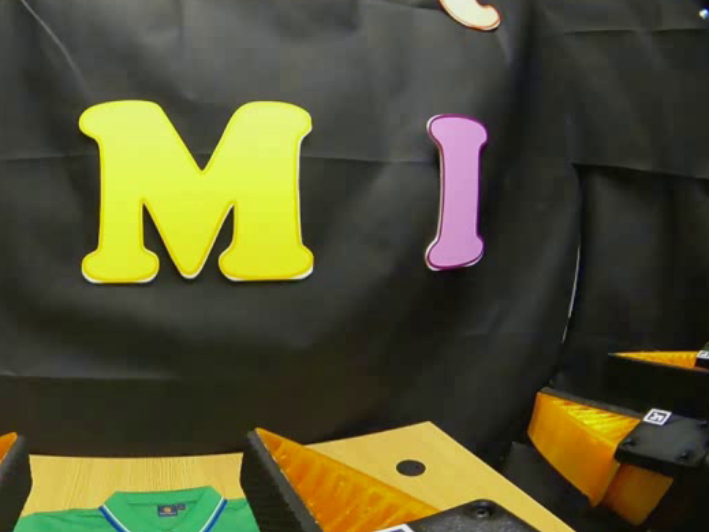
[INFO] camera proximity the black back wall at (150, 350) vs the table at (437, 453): the black back wall
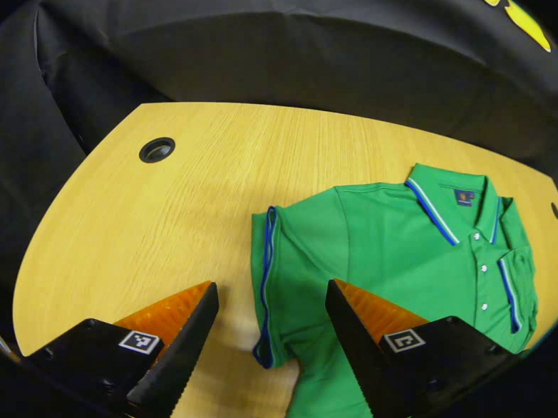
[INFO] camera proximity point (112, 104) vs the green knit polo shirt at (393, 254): the green knit polo shirt at (393, 254)
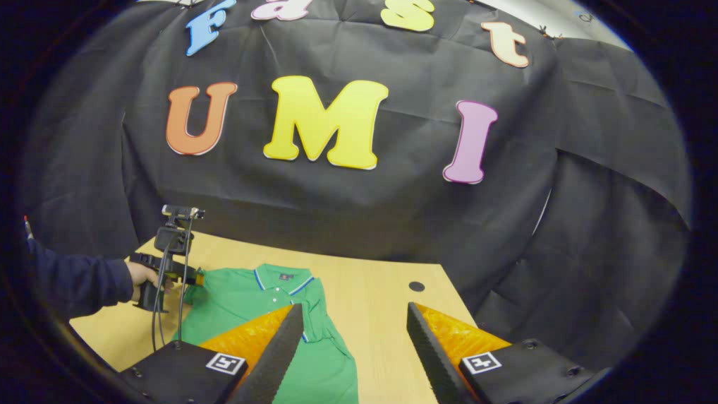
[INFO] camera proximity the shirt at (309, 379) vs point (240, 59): the shirt at (309, 379)
